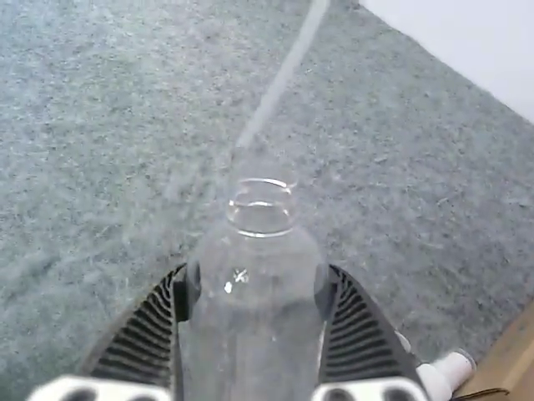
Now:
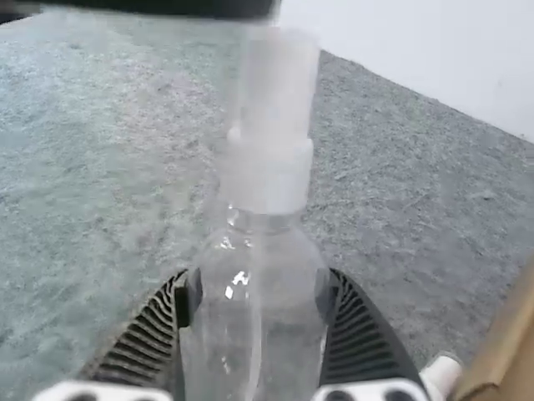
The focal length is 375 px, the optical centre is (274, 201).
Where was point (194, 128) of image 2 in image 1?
[241, 85]
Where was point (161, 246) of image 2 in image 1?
[201, 201]
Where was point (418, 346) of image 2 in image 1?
[433, 337]
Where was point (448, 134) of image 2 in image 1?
[494, 132]
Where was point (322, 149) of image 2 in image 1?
[365, 128]
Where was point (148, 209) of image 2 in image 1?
[191, 162]
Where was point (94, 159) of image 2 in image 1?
[139, 102]
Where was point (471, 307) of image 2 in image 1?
[488, 308]
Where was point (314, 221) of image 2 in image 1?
[348, 201]
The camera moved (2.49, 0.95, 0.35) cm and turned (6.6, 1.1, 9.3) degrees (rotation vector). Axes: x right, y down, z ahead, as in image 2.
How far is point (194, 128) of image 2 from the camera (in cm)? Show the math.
Same point in image 1: (241, 85)
Lens distortion: small
Without the rotation = (241, 85) rotated by (-6.6, -1.1, -9.3) degrees = (220, 138)
Parallax in x = 220 - 194 = 26 px
Pixels from centre = 220 - 274 = -54 px
Depth = (focal length * move right - pixels from centre * move ahead) / parallax = (375 * 2.49 - (-54) * 0.35) / 26 = (933.75 - (-18.9)) / 26 = 952.65 / 26 = 36.6 cm
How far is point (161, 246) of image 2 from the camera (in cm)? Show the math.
Same point in image 1: (201, 201)
Lens distortion: small
Without the rotation = (201, 201) rotated by (-6.6, -1.1, -9.3) degrees = (197, 257)
Parallax in x = 197 - 161 = 36 px
Pixels from centre = 197 - 274 = -77 px
Depth = (focal length * move right - pixels from centre * move ahead) / parallax = (375 * 2.49 - (-77) * 0.35) / 36 = (933.75 - (-26.95)) / 36 = 960.7 / 36 = 26.7 cm
